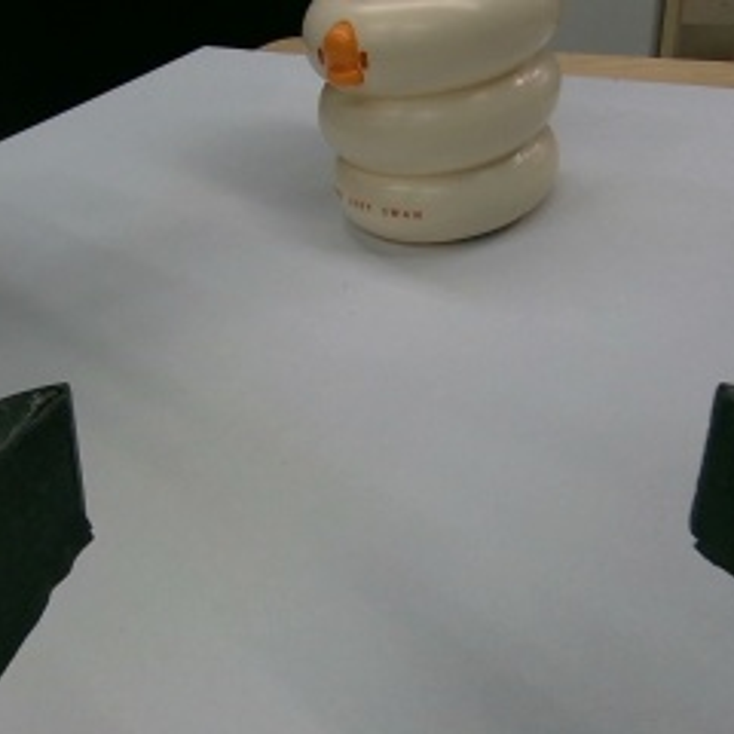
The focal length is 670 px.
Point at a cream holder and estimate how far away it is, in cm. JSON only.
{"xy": [438, 68], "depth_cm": 23.8}
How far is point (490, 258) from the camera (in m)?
0.278
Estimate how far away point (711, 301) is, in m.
0.233
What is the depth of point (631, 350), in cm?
22.2
